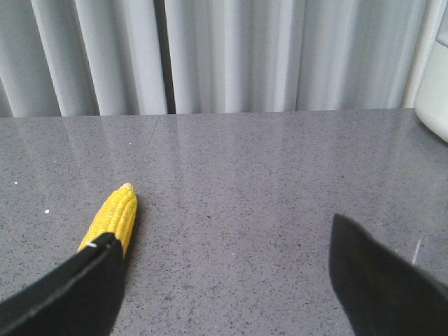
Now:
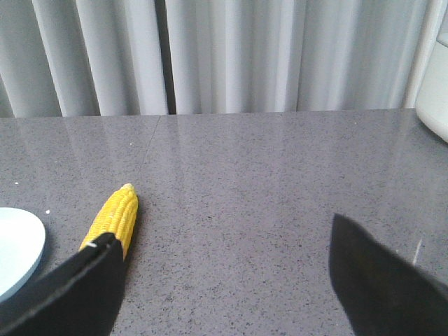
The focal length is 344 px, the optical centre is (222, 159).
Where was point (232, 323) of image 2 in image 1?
[231, 323]
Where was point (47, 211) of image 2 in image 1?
[47, 211]
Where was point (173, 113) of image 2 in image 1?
[173, 112]
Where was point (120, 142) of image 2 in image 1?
[119, 142]
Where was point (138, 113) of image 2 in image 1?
[137, 113]
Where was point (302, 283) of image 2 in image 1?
[301, 283]
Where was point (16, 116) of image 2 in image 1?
[15, 116]
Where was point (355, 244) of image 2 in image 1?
on the gripper
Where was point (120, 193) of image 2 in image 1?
[119, 193]
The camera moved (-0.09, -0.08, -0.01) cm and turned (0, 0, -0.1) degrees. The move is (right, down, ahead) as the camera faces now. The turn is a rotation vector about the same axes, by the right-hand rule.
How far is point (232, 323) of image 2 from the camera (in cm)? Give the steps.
Same point in image 1: (231, 323)
Lens distortion: small
With the camera's turn undone = (231, 323) rotated by (0, 0, 0.1) degrees = (231, 323)
Shift in x = 231 - 232 = -1 px, too small to triangulate
Estimated depth ≈ 33.9 cm
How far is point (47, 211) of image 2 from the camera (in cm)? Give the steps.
Same point in image 1: (47, 211)
Lens distortion: small
With the camera's turn undone = (47, 211) rotated by (0, 0, 0.1) degrees = (47, 211)
Shift in x = 47 - 47 = 0 px, too small to triangulate
Estimated depth ≈ 49.3 cm
